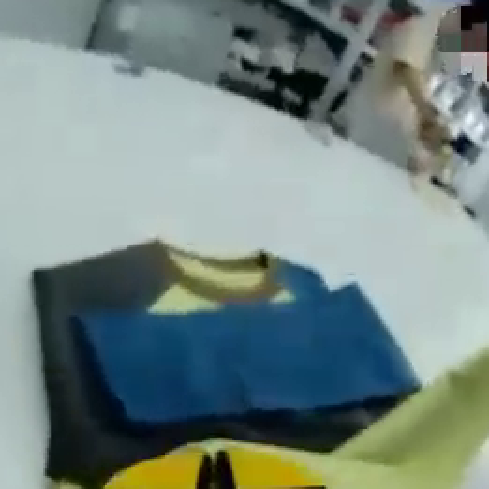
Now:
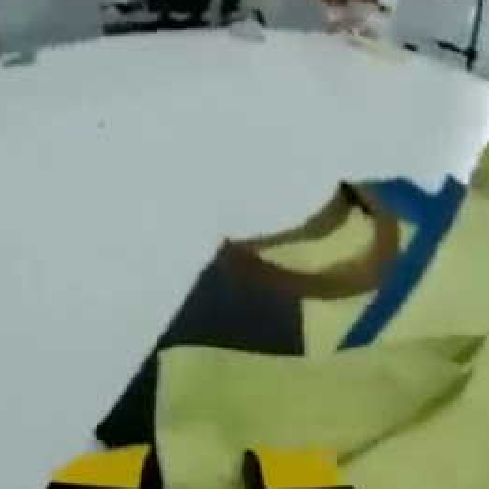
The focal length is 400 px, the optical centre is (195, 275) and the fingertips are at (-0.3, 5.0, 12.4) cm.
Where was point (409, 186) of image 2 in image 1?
[315, 278]
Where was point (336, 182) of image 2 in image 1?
[265, 252]
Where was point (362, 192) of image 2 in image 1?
[271, 262]
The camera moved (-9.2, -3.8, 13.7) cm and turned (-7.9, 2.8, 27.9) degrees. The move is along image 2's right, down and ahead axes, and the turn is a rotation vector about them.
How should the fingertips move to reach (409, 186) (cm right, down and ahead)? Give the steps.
Match in image 1: (315, 278)
Lens distortion: too large to triangulate
Estimated depth ≈ 28.2 cm
Right of the camera ≈ 17.2 cm
Down from the camera ≈ -7.2 cm
Offset = (right, down, depth) - fingertips = (17.2, -7.2, 28.2) - (-0.3, 5.0, 12.4) = (17.5, -12.2, 15.8) cm
Between the fingers? no
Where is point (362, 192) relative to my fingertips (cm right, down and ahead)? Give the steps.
Match in image 1: (271, 262)
Lens distortion: too large to triangulate
Estimated depth ≈ 27.2 cm
Right of the camera ≈ 12.3 cm
Down from the camera ≈ -6.2 cm
Offset = (right, down, depth) - fingertips = (12.3, -6.2, 27.2) - (-0.3, 5.0, 12.4) = (12.6, -11.2, 14.8) cm
Between the fingers? no
